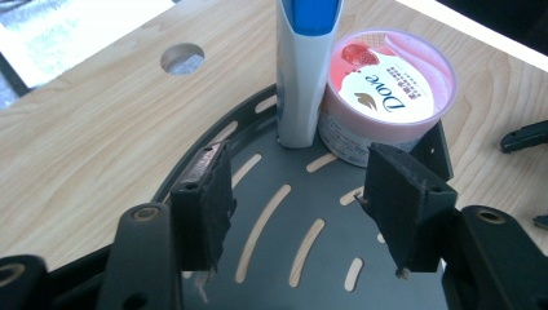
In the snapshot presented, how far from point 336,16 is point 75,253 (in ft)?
0.829

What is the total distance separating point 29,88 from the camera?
1.073 meters

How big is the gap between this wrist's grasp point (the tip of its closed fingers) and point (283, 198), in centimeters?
12.9

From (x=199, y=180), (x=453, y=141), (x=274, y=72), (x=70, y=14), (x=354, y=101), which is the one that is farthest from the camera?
(x=70, y=14)

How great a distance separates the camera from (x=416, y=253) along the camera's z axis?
0.256ft

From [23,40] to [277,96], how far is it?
5.087 feet

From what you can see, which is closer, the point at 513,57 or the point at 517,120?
the point at 517,120

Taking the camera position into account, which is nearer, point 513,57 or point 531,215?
point 531,215

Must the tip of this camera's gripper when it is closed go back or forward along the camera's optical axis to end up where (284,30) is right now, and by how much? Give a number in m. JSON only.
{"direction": "forward", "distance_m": 0.036}

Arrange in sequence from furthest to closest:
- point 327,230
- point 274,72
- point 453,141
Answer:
1. point 274,72
2. point 453,141
3. point 327,230

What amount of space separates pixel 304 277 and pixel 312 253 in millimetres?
18

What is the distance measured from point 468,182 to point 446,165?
0.053 m

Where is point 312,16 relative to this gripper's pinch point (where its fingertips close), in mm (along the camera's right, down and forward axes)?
(9, -74, 21)

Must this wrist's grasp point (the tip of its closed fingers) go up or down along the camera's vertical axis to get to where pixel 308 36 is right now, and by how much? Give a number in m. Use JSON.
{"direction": "up", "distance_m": 0.067}

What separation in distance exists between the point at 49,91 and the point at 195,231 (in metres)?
0.328

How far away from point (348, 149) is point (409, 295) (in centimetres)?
11.6

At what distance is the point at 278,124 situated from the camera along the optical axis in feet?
0.792

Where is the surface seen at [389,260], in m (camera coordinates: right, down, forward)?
(0.088, 0.080, 0.214)

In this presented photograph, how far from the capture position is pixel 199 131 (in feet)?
0.892

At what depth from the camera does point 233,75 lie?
11.98 inches

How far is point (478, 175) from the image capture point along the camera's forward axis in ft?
0.805

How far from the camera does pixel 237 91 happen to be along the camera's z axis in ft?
0.965

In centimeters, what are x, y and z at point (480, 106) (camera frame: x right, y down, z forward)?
(20.7, -4.9, 28.0)

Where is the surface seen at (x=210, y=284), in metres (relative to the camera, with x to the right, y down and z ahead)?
(-0.048, 0.097, 0.209)

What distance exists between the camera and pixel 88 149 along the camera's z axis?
0.265 meters

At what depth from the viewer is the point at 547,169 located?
24.7 cm

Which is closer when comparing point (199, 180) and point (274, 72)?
point (199, 180)
